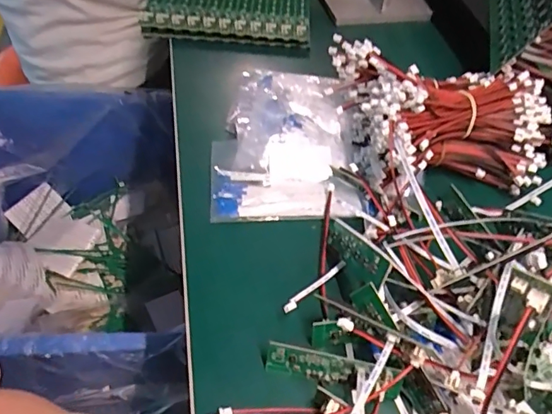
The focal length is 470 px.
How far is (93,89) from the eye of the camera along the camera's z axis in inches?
28.45

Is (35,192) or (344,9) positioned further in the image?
(35,192)

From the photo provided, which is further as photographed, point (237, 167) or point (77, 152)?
point (77, 152)

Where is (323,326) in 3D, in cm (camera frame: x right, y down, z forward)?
(3.1, 7.6, 30.0)

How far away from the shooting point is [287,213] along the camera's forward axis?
37.8cm

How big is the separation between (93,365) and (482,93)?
441 millimetres

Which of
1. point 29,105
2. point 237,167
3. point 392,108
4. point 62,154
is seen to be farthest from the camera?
point 62,154

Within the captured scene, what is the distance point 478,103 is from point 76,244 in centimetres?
60.6

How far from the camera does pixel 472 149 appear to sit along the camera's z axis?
1.286ft

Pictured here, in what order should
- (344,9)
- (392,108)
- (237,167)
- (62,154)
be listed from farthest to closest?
(62,154) → (344,9) → (237,167) → (392,108)

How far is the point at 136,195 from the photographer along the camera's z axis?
0.772m

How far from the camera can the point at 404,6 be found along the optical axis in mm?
610

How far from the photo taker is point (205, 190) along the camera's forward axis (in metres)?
0.379

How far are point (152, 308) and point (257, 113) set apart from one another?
0.380m

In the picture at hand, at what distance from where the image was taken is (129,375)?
489mm

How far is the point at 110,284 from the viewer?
2.384 ft

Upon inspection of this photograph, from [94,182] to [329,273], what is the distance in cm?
57.3

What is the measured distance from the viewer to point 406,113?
1.166ft

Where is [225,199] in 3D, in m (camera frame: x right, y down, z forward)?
(-0.040, -0.006, 0.380)

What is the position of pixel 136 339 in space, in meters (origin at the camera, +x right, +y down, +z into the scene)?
(-0.136, 0.130, 0.471)

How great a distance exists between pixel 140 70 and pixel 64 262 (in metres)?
0.309

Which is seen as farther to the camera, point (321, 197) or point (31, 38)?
point (31, 38)

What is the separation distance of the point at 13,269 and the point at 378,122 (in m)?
0.611
